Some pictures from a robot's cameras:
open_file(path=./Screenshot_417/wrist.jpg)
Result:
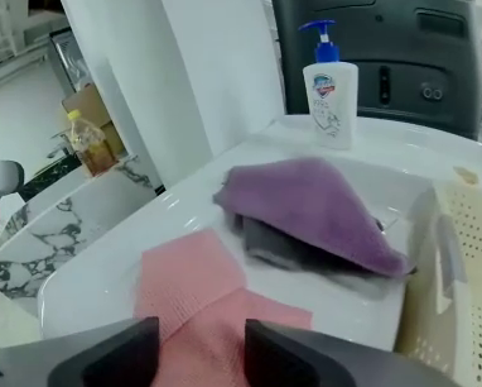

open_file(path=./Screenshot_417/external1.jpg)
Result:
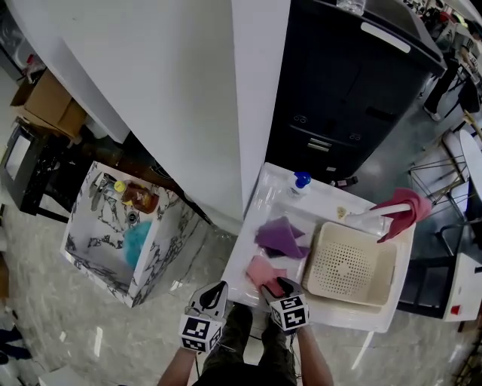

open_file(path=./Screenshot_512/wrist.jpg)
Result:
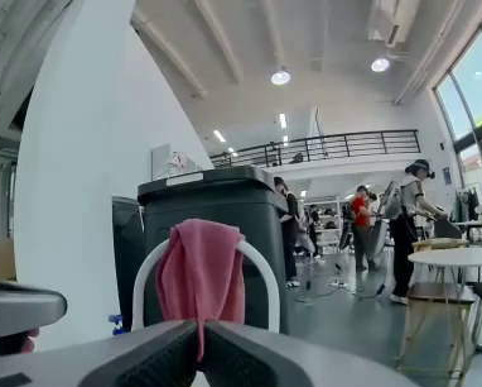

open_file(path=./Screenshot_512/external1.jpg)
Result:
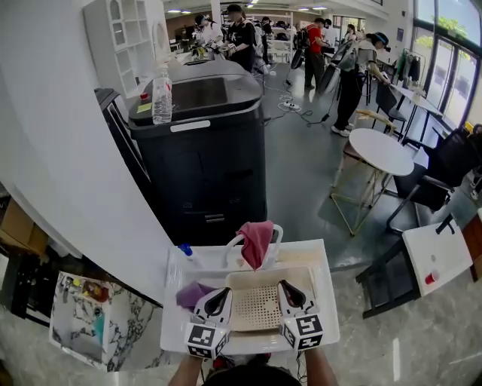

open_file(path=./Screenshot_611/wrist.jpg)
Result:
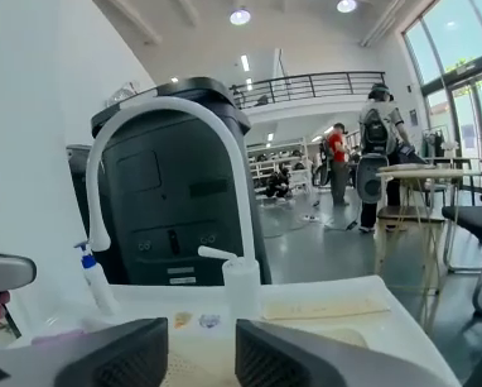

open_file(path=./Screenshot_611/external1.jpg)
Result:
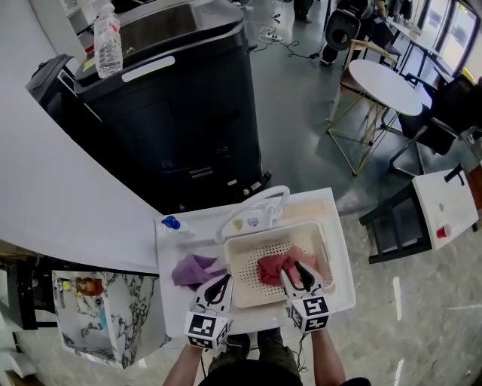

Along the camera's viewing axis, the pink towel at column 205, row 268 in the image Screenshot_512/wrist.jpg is 20.1 cm out.
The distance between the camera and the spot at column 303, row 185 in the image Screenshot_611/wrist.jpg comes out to 496.5 cm.
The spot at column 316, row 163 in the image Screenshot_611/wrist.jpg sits 567.9 cm from the camera.
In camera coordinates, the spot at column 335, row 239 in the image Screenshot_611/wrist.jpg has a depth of 199.0 cm.
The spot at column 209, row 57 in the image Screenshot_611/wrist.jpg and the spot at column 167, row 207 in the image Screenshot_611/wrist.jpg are 605.1 cm apart.
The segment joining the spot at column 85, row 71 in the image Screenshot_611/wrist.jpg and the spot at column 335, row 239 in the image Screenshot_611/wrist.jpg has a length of 317.8 cm.
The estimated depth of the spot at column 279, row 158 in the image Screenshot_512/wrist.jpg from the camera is 591.1 cm.
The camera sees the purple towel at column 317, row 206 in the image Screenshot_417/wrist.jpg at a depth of 15.4 cm.
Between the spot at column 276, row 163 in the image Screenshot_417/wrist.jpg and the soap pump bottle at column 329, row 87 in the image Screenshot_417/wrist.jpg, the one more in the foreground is the spot at column 276, row 163 in the image Screenshot_417/wrist.jpg.
